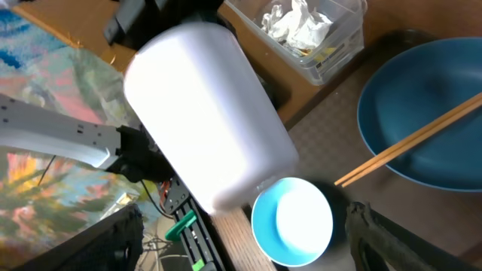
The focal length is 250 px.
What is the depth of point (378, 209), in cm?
33.4
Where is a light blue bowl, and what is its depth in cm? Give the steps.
Location: (283, 254)
Edges: (260, 247), (326, 199)
Size in pixels = √((326 - 260)² + (247 - 199)²) = 82 px
True size ≈ 11.7 cm
Depth = focal length · true size / size in pixels = 250 · 11.7 / 82 = 35.7 cm
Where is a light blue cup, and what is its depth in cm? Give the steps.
Location: (291, 226)
Edges: (260, 247), (325, 199)
Size in pixels = √((325 - 260)² + (247 - 199)²) = 81 px
True size ≈ 11.7 cm
Depth = focal length · true size / size in pixels = 250 · 11.7 / 81 = 36.1 cm
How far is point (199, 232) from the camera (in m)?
0.456
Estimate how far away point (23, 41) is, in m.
0.751
